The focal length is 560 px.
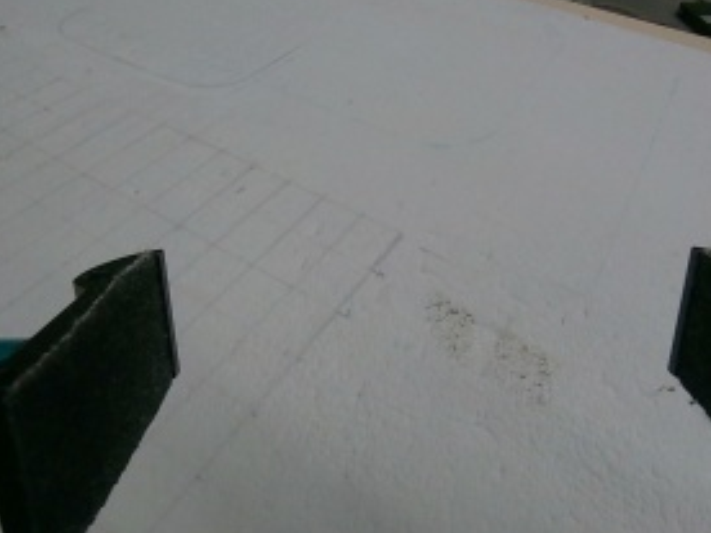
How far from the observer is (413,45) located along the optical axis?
34.3cm

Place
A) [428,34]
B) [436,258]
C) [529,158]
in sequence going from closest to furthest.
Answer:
1. [436,258]
2. [529,158]
3. [428,34]

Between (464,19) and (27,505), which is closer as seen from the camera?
(27,505)

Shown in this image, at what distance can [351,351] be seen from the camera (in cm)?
19.2

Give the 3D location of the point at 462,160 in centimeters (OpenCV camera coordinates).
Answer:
(5.1, -5.0, 26.5)

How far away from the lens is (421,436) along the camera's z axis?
0.172 meters

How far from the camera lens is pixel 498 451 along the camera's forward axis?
16.9 centimetres

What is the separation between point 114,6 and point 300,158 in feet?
0.684

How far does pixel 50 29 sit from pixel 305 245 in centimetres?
24.9

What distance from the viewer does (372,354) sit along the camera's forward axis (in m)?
0.191

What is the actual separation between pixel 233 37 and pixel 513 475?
0.970 ft

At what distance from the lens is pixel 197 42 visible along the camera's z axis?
1.106 ft

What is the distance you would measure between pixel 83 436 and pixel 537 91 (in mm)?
302

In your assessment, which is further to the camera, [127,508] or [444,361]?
[444,361]

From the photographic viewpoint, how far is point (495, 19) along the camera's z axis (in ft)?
1.220

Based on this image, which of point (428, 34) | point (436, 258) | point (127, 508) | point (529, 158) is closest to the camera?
point (127, 508)

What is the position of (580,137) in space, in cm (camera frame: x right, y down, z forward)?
(11.5, -6.6, 28.2)

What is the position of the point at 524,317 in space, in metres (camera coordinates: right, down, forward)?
(0.061, 0.019, 0.204)

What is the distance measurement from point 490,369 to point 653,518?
0.201 feet

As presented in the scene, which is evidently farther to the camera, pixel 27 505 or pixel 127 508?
pixel 127 508

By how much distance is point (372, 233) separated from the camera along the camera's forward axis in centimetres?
23.0

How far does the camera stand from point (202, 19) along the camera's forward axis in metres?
0.359

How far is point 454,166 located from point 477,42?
0.131 meters
